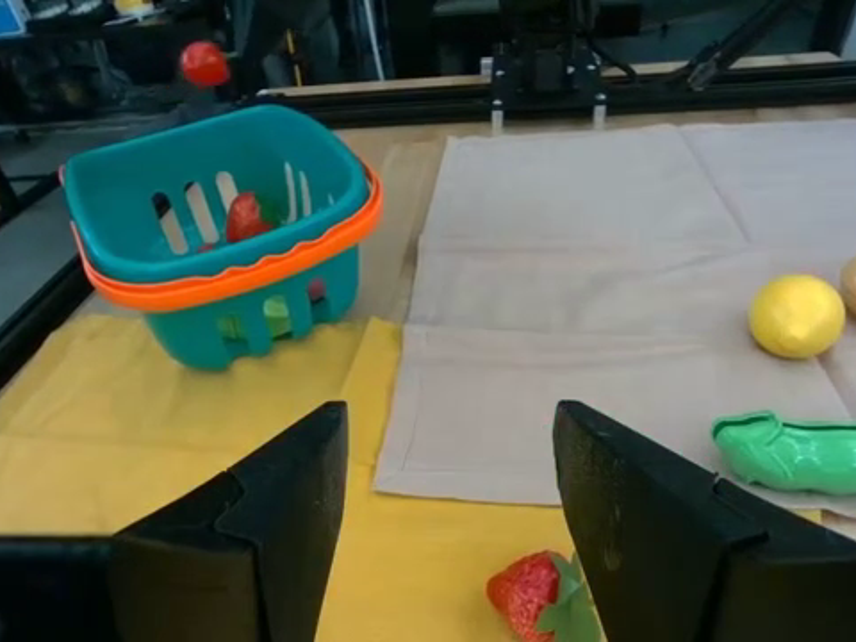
The width across the red cherry at (205,68) works out to 27 mm.
From the lens, the red cherry at (205,68) is about 332 mm away.
Between the yellow cloth at (109,428) and the beige cloth at (609,238), the one lying at greater depth is the beige cloth.
